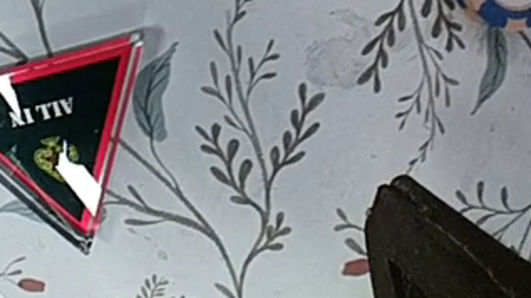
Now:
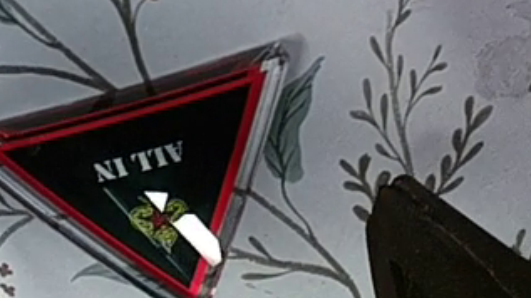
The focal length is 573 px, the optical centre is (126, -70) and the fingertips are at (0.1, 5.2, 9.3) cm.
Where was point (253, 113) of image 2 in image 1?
[123, 79]
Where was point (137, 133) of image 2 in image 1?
[40, 89]
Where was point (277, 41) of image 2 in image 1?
[141, 28]
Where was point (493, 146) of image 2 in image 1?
[329, 128]
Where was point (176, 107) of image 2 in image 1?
[67, 71]
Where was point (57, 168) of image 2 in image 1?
out of view
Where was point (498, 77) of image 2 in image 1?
[327, 70]
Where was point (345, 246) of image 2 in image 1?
[208, 203]
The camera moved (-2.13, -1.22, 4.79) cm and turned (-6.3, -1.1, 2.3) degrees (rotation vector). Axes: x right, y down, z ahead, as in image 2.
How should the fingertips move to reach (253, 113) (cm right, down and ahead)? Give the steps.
Match in image 1: (123, 79)
Lens distortion: large, but it has little effect on this depth
Corrected for the turn = (123, 79) rotated by (6.3, 1.1, -2.3) degrees = (139, 13)
Disparity in x = 139 − 253 = -114 px
Pixels from centre = 139 − 126 = 13 px
Depth = (focal length × move right − pixels from centre × move ahead) ÷ disparity = (573 × (-2.13) − 13 × 4.79) ÷ (-114) = (-1220.49 − 62.27) ÷ (-114) = -1282.76 ÷ (-114) = 11.3 cm
Right of the camera ≈ 2.6 cm
Down from the camera ≈ 3.8 cm
Offset = (right, down, depth) − fingertips = (2.6, 3.8, 11.3) − (0.1, 5.2, 9.3) = (2.5, -1.4, 2.0) cm
Would the fingertips close on that exact spot? no
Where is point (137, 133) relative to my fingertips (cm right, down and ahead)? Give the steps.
Match in image 1: (40, 89)
Lens distortion: small
Corrected for the turn = (40, 89) rotated by (6.3, 1.1, -2.3) degrees = (58, 26)
Disparity in y = 26 − 133 = -107 px
Pixels from centre = 26 − (-70) = 96 px
Depth = (focal length × move down − pixels from centre × move ahead) ÷ disparity = (573 × (-1.22) − 96 × 4.79) ÷ (-107) = (-699.06 − 459.84) ÷ (-107) = -1158.9 ÷ (-107) = 10.8 cm
Right of the camera ≈ 0.2 cm
Down from the camera ≈ 4.0 cm
Offset = (right, down, depth) − fingertips = (0.2, 4.0, 10.8) − (0.1, 5.2, 9.3) = (0.1, -1.2, 1.5) cm
Would the fingertips close on that exact spot? no
